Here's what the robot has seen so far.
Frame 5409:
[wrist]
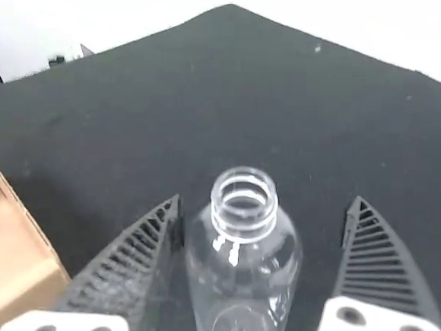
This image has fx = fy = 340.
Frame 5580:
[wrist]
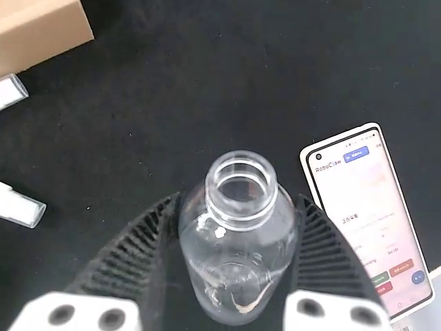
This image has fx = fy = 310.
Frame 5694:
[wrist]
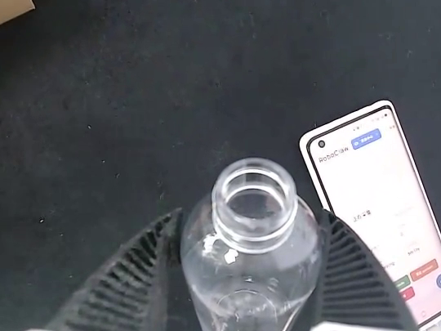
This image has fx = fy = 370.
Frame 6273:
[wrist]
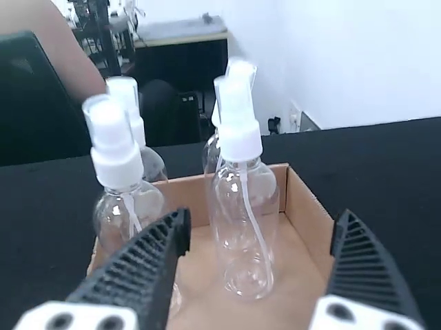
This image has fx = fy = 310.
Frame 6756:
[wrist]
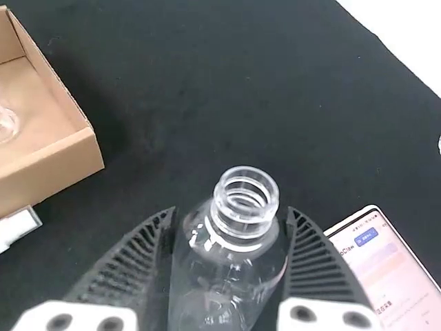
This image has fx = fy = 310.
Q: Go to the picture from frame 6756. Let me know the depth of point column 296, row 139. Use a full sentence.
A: From where the picture was taken, point column 296, row 139 is about 283mm away.
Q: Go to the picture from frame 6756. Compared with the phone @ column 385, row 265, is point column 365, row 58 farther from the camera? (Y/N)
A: Y
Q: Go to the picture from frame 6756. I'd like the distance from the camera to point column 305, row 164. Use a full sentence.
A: The scene depth at point column 305, row 164 is 274mm.
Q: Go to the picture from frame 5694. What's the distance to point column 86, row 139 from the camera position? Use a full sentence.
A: Point column 86, row 139 has a depth from the camera of 222mm.
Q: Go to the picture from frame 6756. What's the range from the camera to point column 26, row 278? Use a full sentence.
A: The distance from the camera to point column 26, row 278 is 209mm.
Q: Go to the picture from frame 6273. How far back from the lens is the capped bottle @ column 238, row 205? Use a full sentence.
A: The camera sees the capped bottle @ column 238, row 205 at a depth of 191mm.
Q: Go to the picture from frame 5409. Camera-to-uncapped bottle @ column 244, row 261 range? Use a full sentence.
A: The estimated depth of the uncapped bottle @ column 244, row 261 from the camera is 111mm.
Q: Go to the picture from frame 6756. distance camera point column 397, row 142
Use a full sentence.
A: Point column 397, row 142 lies at roughly 296mm from the camera.
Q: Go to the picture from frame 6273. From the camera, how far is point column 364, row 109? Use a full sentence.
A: From where the picture was taken, point column 364, row 109 is about 921mm away.
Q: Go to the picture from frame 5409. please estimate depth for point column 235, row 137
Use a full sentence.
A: The picture puts point column 235, row 137 at a depth of 288mm.
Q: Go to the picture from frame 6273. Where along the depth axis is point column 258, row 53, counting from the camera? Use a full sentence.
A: Point column 258, row 53 lies at roughly 1585mm from the camera.
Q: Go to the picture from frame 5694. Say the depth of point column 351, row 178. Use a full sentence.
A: Judging by eye, point column 351, row 178 is 250mm from the camera.
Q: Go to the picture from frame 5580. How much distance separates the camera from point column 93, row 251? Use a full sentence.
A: The scene depth at point column 93, row 251 is 220mm.
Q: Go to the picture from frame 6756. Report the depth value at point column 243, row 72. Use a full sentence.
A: The scene depth at point column 243, row 72 is 308mm.
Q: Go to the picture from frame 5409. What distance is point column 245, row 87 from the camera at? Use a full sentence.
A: The scene depth at point column 245, row 87 is 343mm.
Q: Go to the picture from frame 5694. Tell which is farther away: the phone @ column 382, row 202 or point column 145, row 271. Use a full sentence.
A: Of the two, the phone @ column 382, row 202 and point column 145, row 271, the farther is the phone @ column 382, row 202.
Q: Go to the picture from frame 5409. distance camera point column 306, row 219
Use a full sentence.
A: The depth of point column 306, row 219 is 226mm.
